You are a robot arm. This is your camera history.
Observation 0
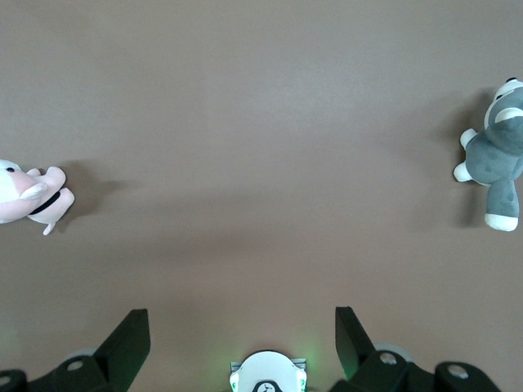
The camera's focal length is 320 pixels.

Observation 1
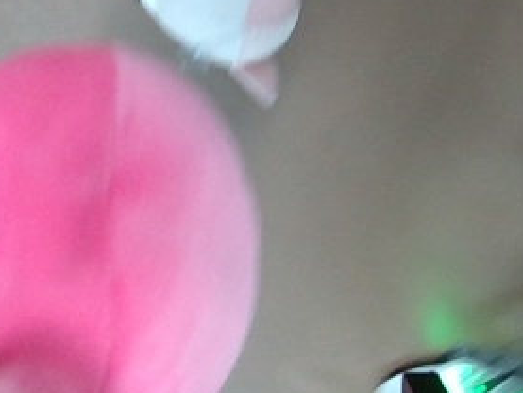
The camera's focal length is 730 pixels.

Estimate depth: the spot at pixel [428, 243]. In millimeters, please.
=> 869 mm.
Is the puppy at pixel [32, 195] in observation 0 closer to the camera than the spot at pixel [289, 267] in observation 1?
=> Yes.
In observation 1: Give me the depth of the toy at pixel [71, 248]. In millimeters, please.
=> 238 mm.
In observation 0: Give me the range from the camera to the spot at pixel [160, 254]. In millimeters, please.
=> 726 mm.
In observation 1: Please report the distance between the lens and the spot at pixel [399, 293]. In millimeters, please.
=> 941 mm.
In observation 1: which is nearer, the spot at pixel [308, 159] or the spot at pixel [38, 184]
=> The spot at pixel [38, 184].
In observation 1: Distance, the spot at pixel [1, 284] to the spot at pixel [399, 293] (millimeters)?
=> 757 mm.
